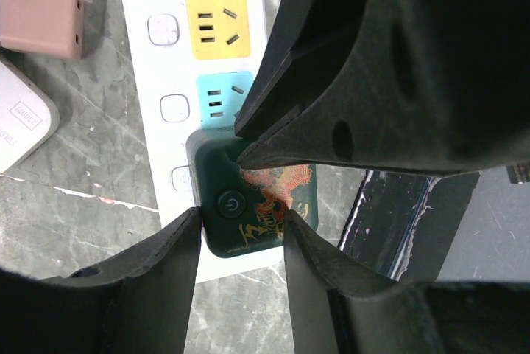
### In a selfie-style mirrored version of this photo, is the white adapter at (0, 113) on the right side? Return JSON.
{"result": "yes"}

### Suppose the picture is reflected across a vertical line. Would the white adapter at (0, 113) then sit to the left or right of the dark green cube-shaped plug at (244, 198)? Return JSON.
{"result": "right"}

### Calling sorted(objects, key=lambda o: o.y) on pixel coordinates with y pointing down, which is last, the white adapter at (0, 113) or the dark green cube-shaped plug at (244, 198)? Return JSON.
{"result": "the dark green cube-shaped plug"}

